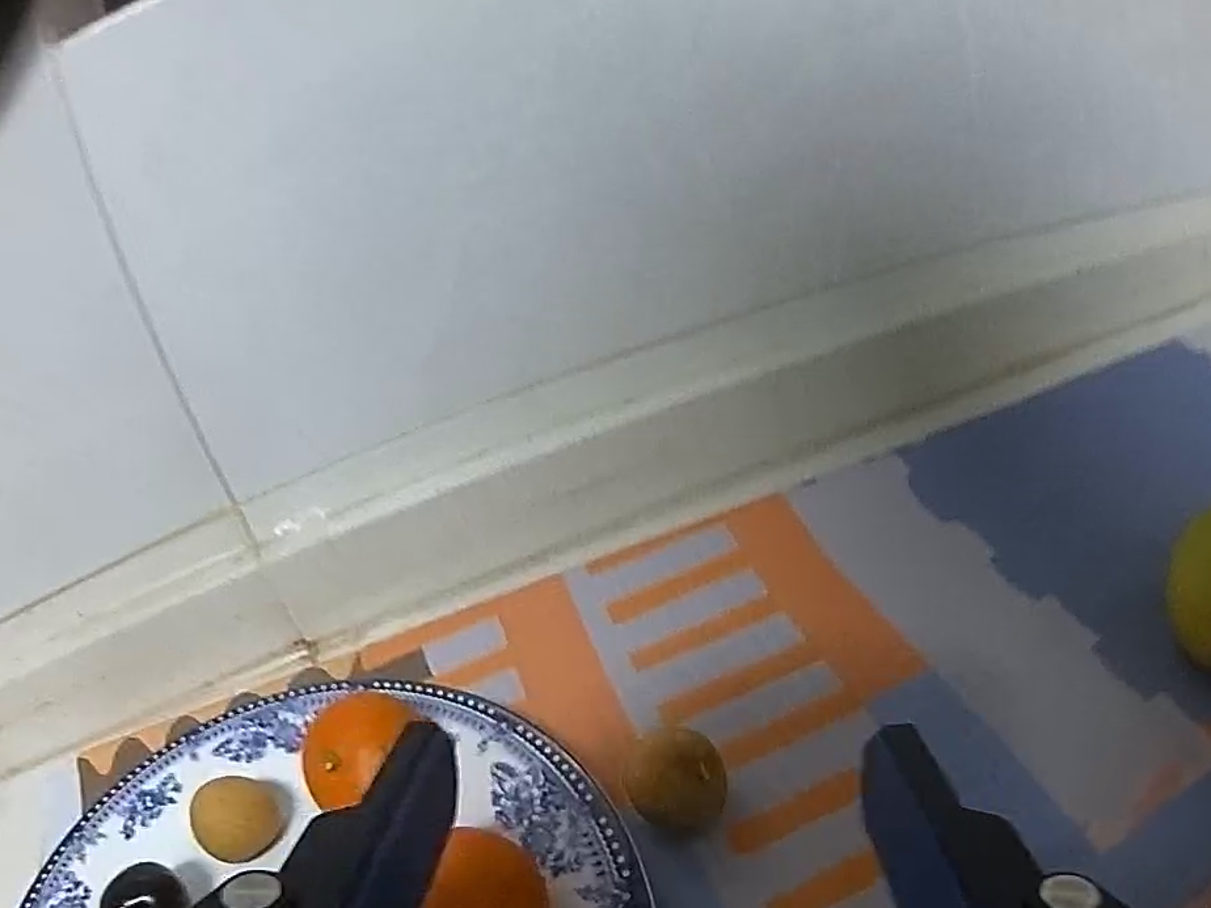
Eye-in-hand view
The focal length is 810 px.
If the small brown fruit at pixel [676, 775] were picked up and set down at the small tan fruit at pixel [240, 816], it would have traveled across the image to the left.
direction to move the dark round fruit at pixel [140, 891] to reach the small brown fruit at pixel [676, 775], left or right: right
